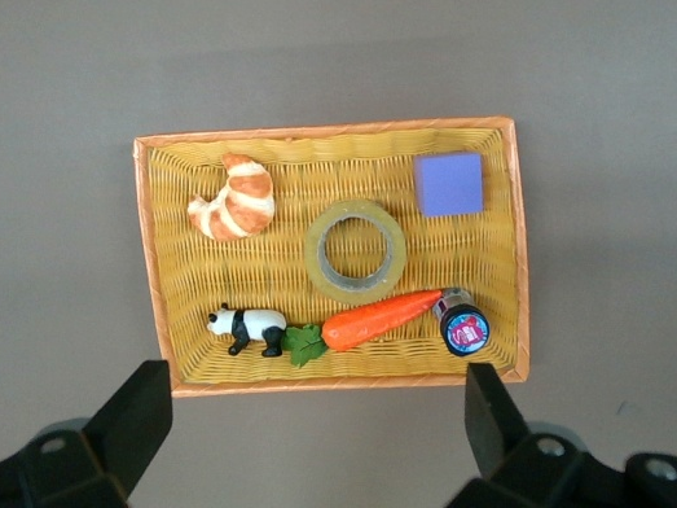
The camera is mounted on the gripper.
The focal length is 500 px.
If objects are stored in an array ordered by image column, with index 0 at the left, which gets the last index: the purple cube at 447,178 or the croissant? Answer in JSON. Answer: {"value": "the purple cube"}
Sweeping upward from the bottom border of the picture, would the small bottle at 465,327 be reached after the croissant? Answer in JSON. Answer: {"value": "no"}
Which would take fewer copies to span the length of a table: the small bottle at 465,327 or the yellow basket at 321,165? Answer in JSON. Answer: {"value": "the yellow basket"}
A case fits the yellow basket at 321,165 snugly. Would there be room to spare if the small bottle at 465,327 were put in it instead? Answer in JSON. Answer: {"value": "yes"}
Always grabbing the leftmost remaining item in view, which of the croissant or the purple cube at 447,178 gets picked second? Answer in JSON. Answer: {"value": "the purple cube"}
